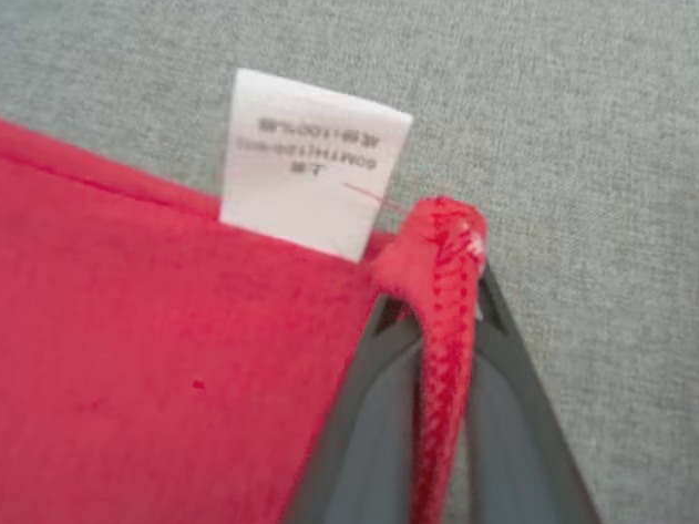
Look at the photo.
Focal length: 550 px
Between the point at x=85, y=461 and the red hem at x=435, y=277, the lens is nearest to the red hem at x=435, y=277.
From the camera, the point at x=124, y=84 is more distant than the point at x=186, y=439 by three centimetres.
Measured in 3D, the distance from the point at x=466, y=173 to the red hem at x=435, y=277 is six centimetres.
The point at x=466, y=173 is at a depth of thirteen centimetres.
